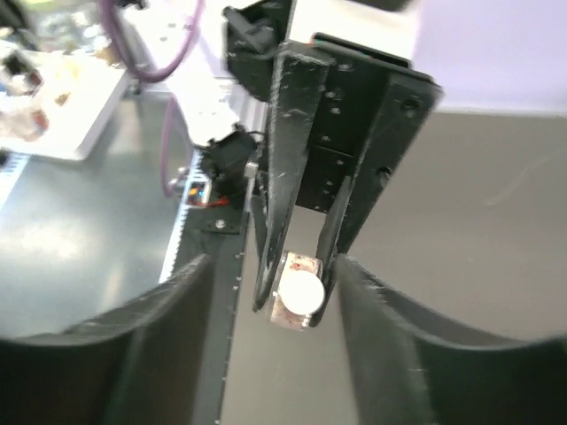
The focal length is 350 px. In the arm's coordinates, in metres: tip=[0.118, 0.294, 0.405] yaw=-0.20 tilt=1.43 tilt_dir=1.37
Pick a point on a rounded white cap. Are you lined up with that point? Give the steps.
Rounded white cap: at (302, 291)
Where the gripper would land if lowered vertically: (275, 275)
Error right in the picture ≈ 0.011 m
Error up in the picture ≈ -0.011 m
Picture right, in the arm's axes = (cos(yaw), sin(yaw)) = (cos(-0.20), sin(-0.20)) = (0.980, -0.199)
Picture up, in the arm's axes = (-sin(yaw), cos(yaw)) = (0.199, 0.980)
Move = error right × picture right + error up × picture up = 0.011 × (0.980, -0.199) + (-0.011) × (0.199, 0.980) = (0.009, -0.013) m
Target = tip + move = (0.118, 0.294) + (0.009, -0.013) = (0.127, 0.281) m
Distance to move = √(0.009² + (-0.013)²) = 0.016 m
Lined up (within 0.02 m)? 0.016 < 0.02, so yes
